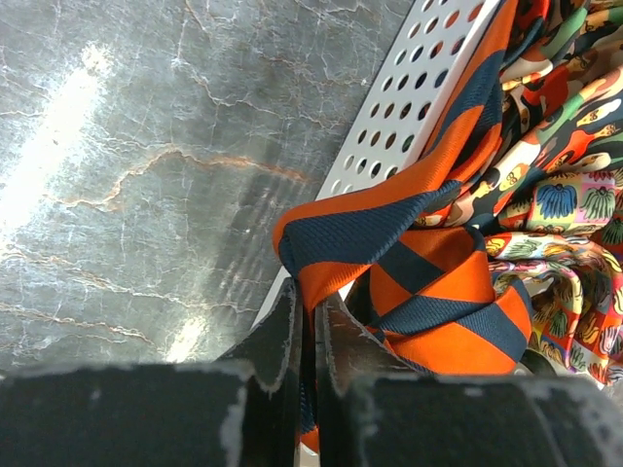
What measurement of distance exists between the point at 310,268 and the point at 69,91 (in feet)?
0.48

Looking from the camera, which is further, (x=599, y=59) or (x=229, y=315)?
(x=229, y=315)

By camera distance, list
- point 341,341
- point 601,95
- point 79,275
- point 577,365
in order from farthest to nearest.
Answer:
point 577,365, point 79,275, point 601,95, point 341,341

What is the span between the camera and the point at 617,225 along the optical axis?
0.26 meters

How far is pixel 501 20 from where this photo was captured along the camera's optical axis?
15.1 cm

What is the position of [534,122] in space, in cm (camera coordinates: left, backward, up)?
(-10.3, -19.3, 5.2)

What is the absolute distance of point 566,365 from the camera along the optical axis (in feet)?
0.81

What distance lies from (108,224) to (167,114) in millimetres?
62

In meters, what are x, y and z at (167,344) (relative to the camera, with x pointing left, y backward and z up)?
(0.082, -0.242, -0.064)

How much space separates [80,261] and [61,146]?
0.187 ft

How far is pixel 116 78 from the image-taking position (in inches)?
7.63

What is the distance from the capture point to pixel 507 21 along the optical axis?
14.8 centimetres

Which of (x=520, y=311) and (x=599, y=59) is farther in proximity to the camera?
(x=520, y=311)

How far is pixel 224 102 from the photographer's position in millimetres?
213

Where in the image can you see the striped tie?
[427,293]

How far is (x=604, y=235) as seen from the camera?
260mm

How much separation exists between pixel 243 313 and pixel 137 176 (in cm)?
9.9

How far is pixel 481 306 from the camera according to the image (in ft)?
0.64
